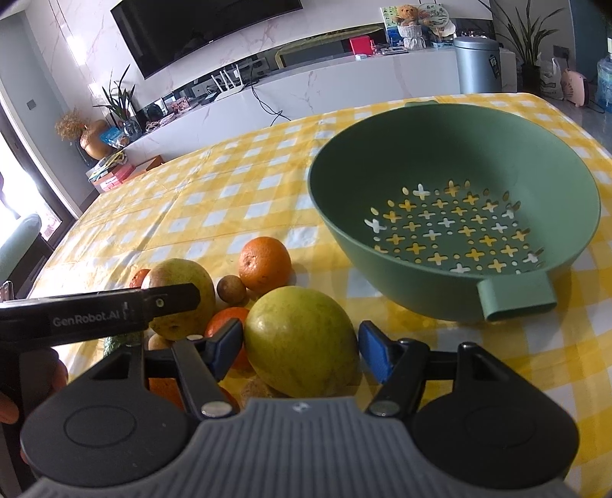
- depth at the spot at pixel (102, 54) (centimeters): 141
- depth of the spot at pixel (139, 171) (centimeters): 183
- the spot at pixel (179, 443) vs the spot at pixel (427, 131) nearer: spot at pixel (179, 443)
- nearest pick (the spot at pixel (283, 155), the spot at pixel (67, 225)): spot at pixel (283, 155)
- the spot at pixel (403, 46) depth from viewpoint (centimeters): 129
